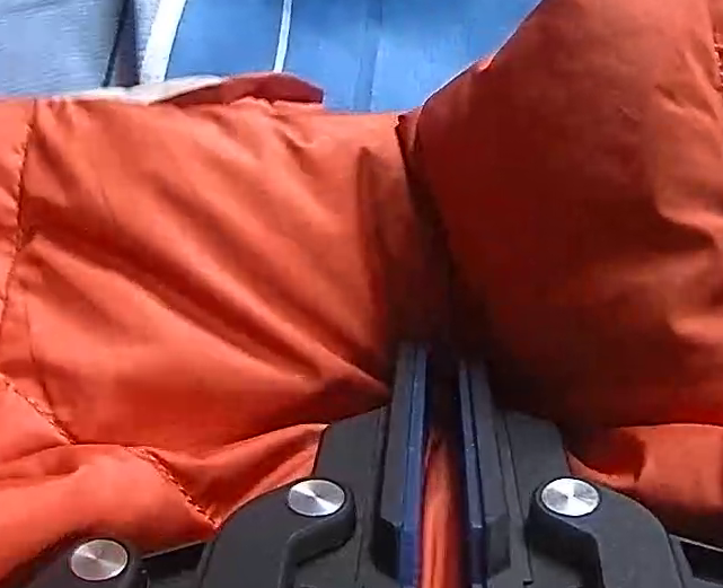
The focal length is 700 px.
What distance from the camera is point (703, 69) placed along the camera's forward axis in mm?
87

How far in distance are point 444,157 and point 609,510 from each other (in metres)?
0.06

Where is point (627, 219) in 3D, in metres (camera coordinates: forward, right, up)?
(0.089, 0.036, 0.010)

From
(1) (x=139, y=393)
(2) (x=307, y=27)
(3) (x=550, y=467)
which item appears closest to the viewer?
(3) (x=550, y=467)

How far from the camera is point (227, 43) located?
0.21 meters

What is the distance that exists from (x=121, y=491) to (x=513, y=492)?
56 millimetres

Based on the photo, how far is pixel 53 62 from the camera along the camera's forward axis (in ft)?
0.74

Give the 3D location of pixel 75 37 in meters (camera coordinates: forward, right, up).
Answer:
(0.232, -0.109, 0.091)

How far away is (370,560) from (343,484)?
0.01 metres

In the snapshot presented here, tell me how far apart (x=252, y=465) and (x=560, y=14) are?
0.08m

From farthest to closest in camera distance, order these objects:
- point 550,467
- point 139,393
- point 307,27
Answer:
point 307,27 → point 139,393 → point 550,467

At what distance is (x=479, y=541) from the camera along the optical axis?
0.08 m

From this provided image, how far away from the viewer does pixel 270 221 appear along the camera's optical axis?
120 mm

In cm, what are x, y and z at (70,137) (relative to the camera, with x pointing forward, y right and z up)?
(12.6, -5.8, 2.9)

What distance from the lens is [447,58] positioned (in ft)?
0.66

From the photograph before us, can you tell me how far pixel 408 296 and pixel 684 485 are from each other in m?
0.06

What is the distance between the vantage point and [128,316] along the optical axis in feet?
0.38

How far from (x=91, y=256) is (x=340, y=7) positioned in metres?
0.14

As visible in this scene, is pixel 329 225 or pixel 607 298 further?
pixel 329 225

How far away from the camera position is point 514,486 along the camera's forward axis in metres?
0.08

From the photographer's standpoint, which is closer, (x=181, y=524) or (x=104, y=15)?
(x=181, y=524)

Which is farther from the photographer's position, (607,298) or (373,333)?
(373,333)

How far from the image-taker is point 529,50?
95 millimetres
